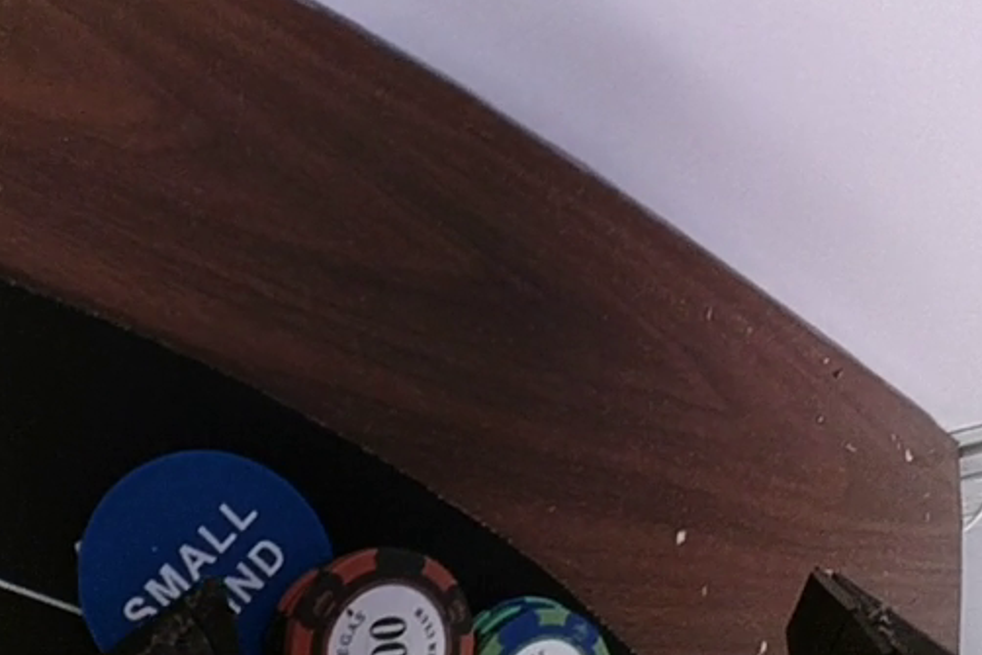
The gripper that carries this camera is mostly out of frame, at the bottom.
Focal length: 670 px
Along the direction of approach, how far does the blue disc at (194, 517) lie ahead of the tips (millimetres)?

13 millimetres in the pointing direction.

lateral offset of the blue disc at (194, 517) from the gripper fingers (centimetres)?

Roughly 5.7 centimetres to the left for the blue disc at (194, 517).

